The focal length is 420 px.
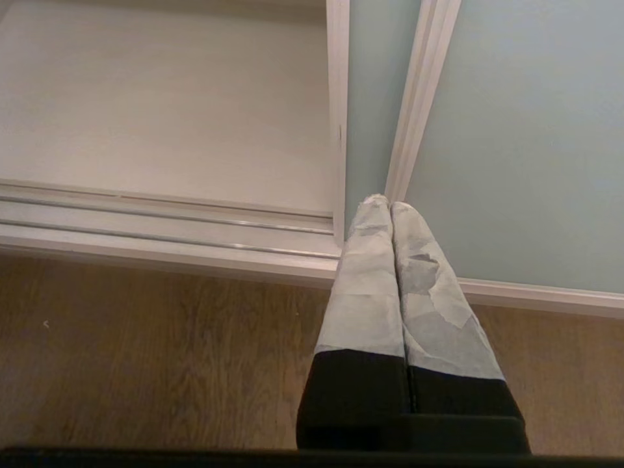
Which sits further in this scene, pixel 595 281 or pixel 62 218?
pixel 62 218

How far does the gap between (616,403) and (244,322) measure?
0.629 meters

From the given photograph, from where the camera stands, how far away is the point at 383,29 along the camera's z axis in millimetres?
292

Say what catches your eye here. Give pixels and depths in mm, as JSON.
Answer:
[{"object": "floor", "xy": [125, 363], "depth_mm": 694}, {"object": "sliding wardrobe door", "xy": [580, 143], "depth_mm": 320}]

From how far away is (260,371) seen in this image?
679mm

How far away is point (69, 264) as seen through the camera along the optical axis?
2.512ft

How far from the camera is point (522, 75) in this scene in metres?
0.268

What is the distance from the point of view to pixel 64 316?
73.1 centimetres

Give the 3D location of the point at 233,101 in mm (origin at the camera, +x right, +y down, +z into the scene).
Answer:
(-144, -250, 800)

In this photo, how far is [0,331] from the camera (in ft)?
2.376

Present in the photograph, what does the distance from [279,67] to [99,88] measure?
0.342m

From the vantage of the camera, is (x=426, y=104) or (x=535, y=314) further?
(x=535, y=314)

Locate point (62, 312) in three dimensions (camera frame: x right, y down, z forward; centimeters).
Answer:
(-41.5, 13.1, 73.3)

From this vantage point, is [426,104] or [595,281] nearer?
[426,104]

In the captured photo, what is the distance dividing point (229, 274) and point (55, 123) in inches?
16.64

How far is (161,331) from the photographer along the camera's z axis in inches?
28.05

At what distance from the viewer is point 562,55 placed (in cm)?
25.1

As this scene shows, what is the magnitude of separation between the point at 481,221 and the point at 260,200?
381 millimetres
